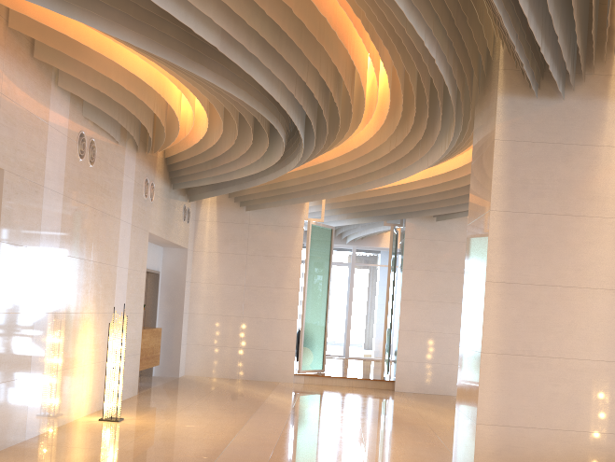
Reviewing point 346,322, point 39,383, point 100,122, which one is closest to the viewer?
point 39,383

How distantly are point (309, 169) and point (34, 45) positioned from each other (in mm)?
6760

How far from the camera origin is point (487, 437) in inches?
280

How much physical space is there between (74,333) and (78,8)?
15.3 feet

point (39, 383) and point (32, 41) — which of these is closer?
point (32, 41)

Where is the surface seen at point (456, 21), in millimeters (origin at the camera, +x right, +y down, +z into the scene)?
(1133, -1579, 6436)

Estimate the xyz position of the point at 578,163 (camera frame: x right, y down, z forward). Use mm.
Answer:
(2369, -583, 7328)

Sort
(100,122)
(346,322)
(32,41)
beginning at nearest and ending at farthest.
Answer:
1. (32,41)
2. (100,122)
3. (346,322)

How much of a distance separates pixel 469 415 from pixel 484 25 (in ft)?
11.2

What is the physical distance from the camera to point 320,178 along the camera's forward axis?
556 inches

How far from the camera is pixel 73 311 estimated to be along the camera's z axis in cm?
963

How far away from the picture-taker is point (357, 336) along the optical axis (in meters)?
24.3

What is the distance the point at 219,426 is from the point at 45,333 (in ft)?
8.56

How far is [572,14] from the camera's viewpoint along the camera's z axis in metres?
6.90

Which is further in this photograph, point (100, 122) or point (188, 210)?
point (188, 210)

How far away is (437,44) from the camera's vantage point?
657 centimetres

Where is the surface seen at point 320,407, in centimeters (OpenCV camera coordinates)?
(21, 280, 1296)

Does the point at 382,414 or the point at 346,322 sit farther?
the point at 346,322

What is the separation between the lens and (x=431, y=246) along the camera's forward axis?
16871 mm

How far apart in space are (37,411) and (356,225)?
12.9m

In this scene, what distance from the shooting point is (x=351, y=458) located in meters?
8.50

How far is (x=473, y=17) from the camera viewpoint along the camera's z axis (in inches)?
268

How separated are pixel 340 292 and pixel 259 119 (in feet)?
50.9
